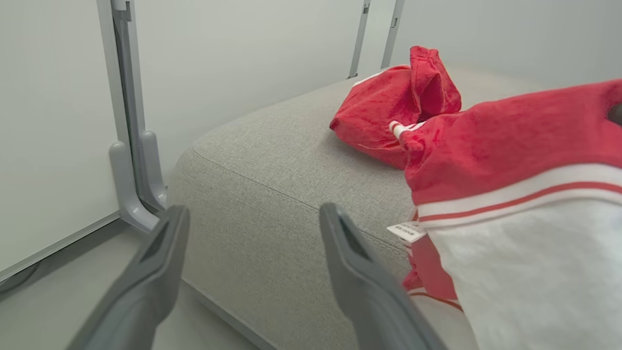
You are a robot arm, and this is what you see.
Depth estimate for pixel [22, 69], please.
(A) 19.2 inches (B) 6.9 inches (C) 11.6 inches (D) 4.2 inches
(A)
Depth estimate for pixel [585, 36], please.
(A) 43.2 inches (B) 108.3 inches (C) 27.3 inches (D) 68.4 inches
(A)
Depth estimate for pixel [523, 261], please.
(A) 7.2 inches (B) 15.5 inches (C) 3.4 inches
(A)
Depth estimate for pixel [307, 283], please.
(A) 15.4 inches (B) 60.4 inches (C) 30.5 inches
(A)
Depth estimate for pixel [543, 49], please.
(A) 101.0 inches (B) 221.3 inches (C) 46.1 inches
(C)
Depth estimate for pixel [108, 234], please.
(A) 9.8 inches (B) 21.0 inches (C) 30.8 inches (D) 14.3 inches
(C)
